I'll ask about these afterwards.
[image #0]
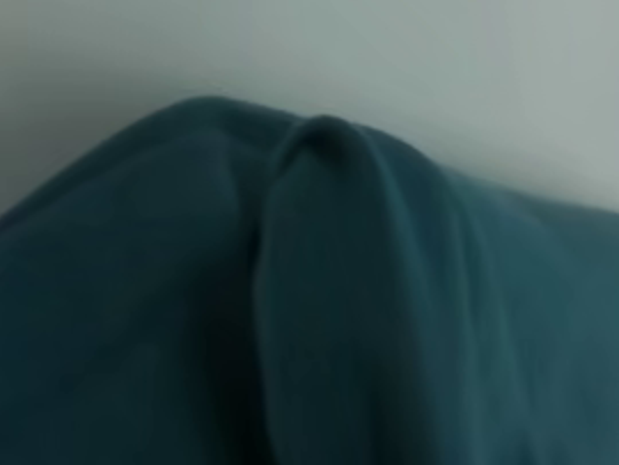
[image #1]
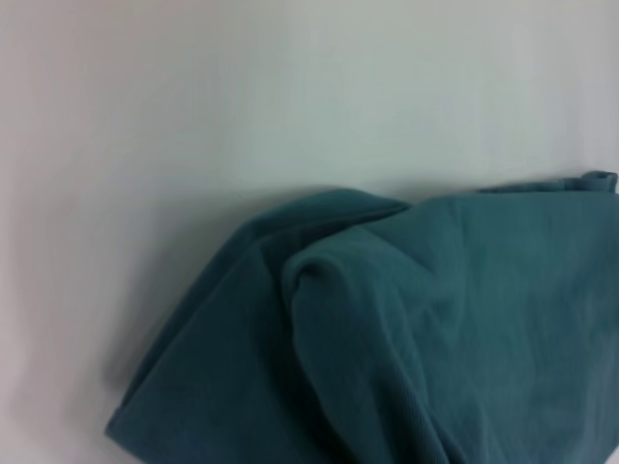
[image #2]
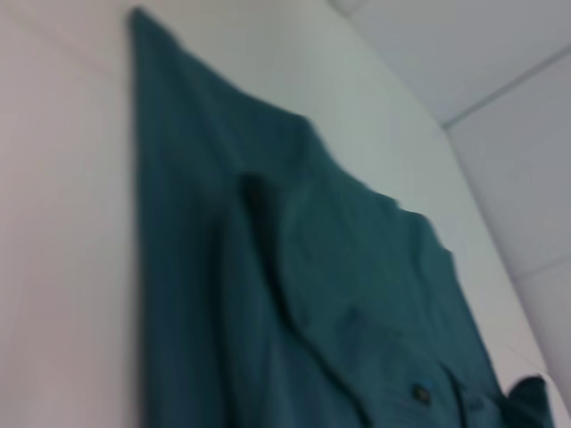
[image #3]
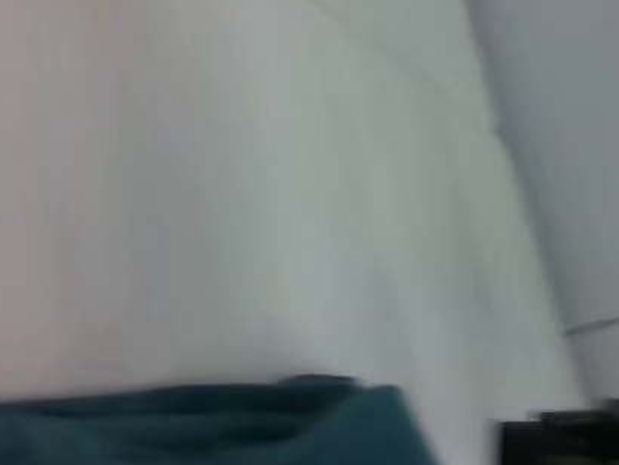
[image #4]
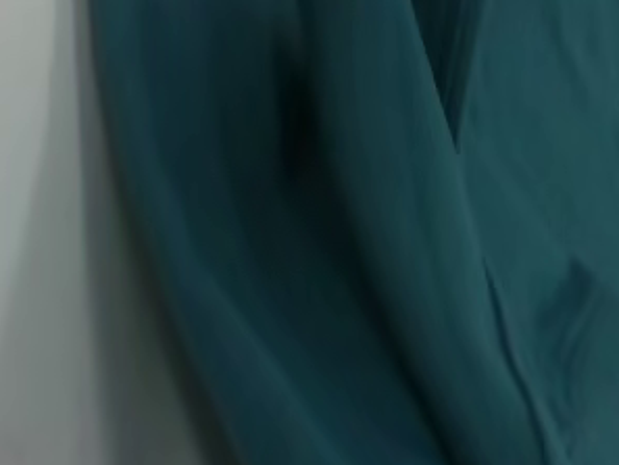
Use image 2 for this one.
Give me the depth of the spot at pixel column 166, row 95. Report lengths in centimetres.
~36.5 cm
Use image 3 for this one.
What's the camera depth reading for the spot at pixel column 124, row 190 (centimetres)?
~34.7 cm
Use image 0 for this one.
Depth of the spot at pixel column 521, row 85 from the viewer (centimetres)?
~32.2 cm
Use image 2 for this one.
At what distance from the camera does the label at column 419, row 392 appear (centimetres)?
~45.3 cm
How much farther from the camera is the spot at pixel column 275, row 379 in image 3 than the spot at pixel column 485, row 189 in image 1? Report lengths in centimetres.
5.7 cm
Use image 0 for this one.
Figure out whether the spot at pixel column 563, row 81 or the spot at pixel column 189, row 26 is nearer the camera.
the spot at pixel column 189, row 26
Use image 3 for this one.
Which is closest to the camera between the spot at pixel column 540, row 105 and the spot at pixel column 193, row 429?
the spot at pixel column 193, row 429
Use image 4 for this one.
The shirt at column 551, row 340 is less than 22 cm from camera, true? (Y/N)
N
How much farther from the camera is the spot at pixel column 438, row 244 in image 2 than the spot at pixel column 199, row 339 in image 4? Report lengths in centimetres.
43.8 cm
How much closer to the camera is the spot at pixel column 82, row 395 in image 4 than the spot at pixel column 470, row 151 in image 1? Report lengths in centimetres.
10.6 cm
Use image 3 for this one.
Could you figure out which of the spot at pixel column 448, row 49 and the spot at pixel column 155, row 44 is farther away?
the spot at pixel column 448, row 49
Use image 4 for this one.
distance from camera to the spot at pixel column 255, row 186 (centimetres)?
~27.2 cm
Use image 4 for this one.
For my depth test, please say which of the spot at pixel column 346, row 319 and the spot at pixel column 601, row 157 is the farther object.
the spot at pixel column 601, row 157
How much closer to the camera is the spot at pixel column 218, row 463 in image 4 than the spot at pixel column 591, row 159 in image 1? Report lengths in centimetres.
26.4 cm
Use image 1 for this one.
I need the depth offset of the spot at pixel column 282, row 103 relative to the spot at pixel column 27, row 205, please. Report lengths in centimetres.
~6.9 cm
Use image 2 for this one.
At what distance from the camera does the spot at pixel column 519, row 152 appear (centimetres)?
~109.6 cm
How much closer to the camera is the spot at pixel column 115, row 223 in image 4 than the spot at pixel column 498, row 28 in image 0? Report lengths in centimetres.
7.3 cm
